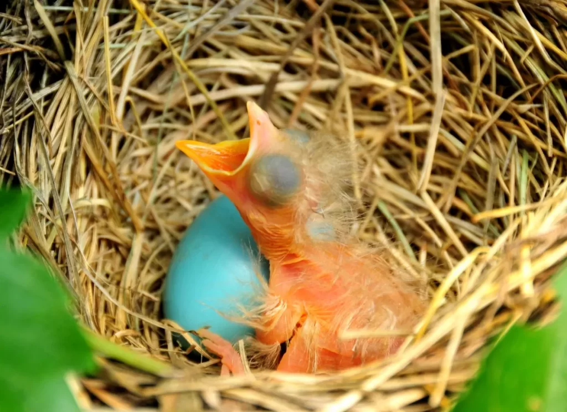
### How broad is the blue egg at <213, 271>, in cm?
2.4

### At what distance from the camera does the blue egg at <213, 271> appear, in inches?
5.2

